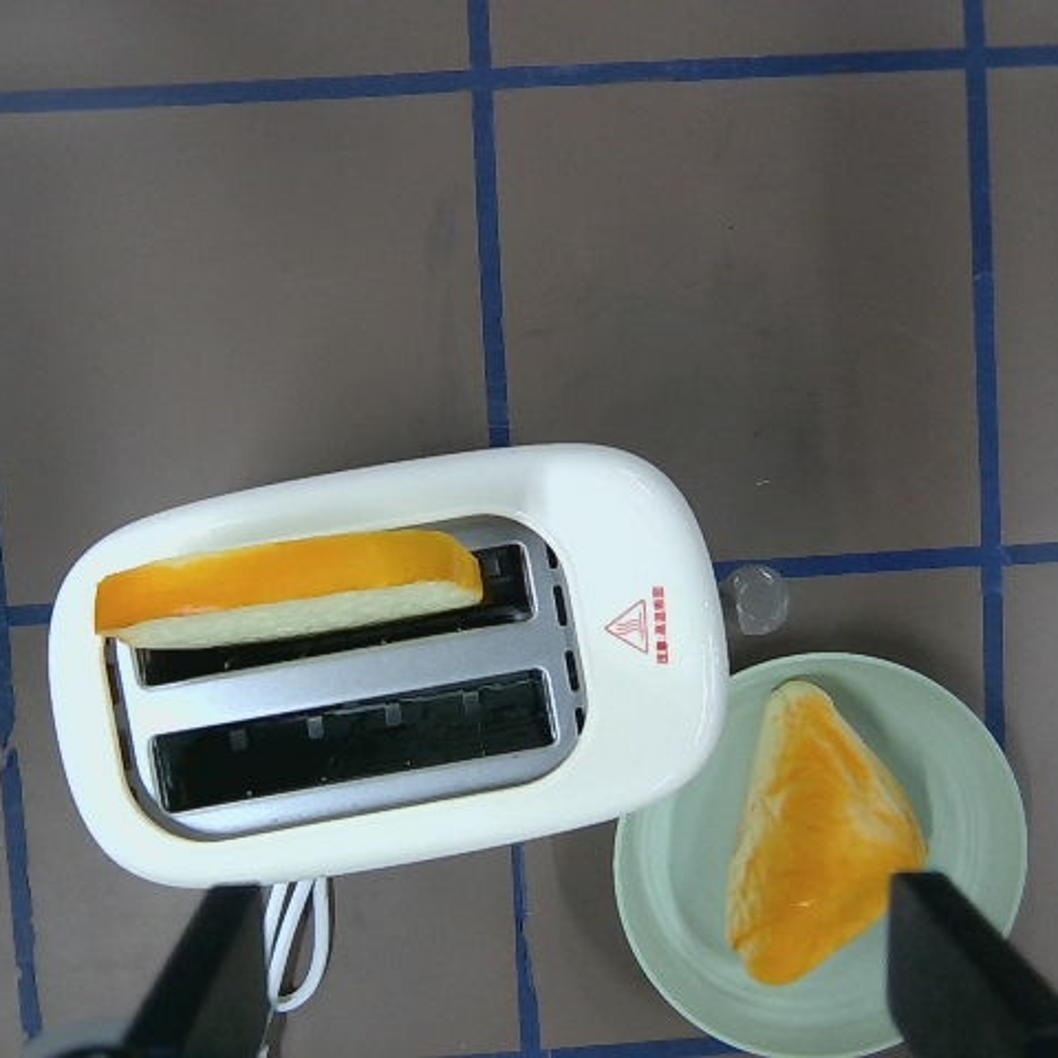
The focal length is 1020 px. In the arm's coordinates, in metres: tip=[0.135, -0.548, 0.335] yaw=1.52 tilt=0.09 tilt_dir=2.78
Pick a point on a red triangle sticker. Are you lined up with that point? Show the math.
Red triangle sticker: at (629, 627)
Where the gripper would land: (516, 693)
Offset right in the picture ≈ 0.037 m
Offset up in the picture ≈ 0.026 m
Picture right, in the arm's axes = (cos(yaw), sin(yaw)) = (cos(1.52), sin(1.52)) = (0.051, 0.999)
Picture up, in the arm's axes = (-sin(yaw), cos(yaw)) = (-0.999, 0.051)
Move = offset right · picture right + offset up · picture up = 0.037 · (0.051, 0.999) + 0.026 · (-0.999, 0.051) = (-0.024, 0.038) m
New position = tip + move = (0.135, -0.548) + (-0.024, 0.038) = (0.111, -0.510) m
Distance to move = √((-0.024)² + 0.038²) = 0.045 m
Lined up (within 0.02 m)? 0.045 ≥ 0.02, so no
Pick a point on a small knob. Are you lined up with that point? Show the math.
Small knob: at (754, 594)
Where the gripper would land: (516, 693)
Offset right in the picture ≈ 0.084 m
Offset up in the picture ≈ 0.033 m
Picture right, in the arm's axes = (cos(yaw), sin(yaw)) = (cos(1.52), sin(1.52)) = (0.051, 0.999)
Picture up, in the arm's axes = (-sin(yaw), cos(yaw)) = (-0.999, 0.051)
Move = offset right · picture right + offset up · picture up = 0.084 · (0.051, 0.999) + 0.033 · (-0.999, 0.051) = (-0.029, 0.086) m
New position = tip + move = (0.135, -0.548) + (-0.029, 0.086) = (0.106, -0.462) m
Distance to move = √((-0.029)² + 0.086²) = 0.091 m
Lined up (within 0.02 m)? 0.091 ≥ 0.02, so no
